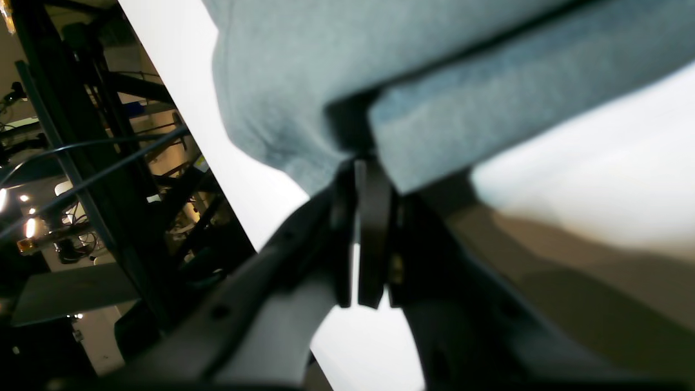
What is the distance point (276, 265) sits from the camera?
7.6cm

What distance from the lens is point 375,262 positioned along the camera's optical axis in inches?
3.61

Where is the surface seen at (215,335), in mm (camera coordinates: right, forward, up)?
(-23, 61, -24)

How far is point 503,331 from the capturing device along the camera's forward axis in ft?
0.187

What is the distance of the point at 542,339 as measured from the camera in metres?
0.055

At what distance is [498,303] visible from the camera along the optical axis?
0.063m

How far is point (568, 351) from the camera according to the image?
0.052m

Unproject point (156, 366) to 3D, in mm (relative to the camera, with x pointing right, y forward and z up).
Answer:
(-30, 56, -27)

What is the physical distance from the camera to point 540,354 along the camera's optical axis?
0.052 meters

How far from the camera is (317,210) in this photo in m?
0.096

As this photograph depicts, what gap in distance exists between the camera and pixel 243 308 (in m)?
0.066
